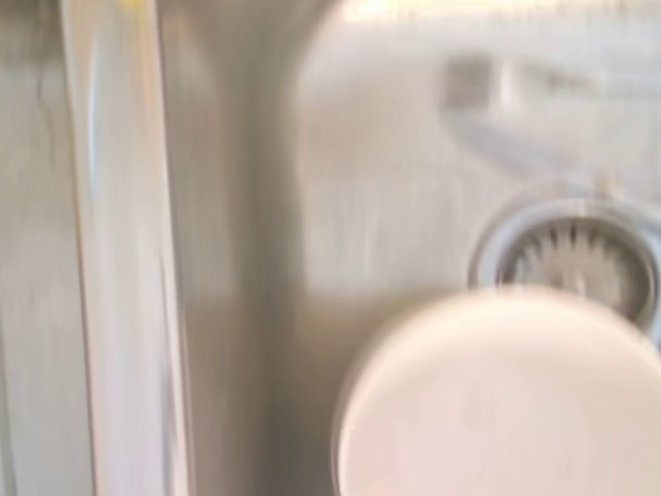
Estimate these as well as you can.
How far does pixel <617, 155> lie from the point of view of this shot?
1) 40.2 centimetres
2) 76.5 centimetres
1

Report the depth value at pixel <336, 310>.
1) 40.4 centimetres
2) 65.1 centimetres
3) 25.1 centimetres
1

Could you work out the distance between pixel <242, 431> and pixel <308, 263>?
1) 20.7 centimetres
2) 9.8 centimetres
2

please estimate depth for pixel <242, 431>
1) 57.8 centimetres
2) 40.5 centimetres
2

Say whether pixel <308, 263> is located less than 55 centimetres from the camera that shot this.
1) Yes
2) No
1

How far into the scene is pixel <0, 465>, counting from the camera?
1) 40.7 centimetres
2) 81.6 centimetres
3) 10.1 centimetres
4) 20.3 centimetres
1

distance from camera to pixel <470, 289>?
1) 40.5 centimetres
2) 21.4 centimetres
1

